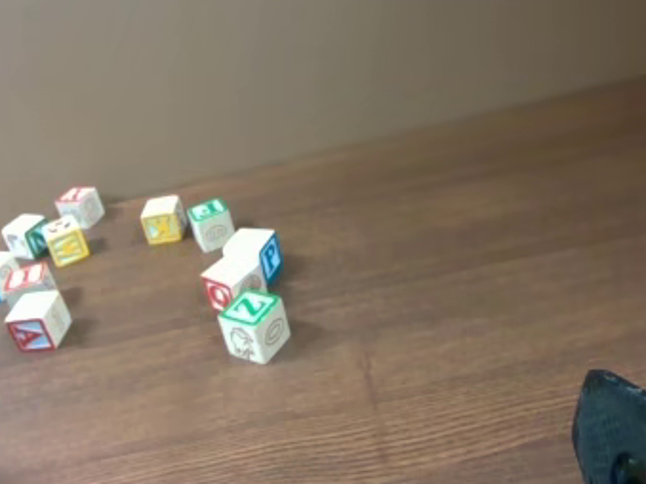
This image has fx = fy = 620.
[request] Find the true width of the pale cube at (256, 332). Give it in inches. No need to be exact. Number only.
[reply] 2
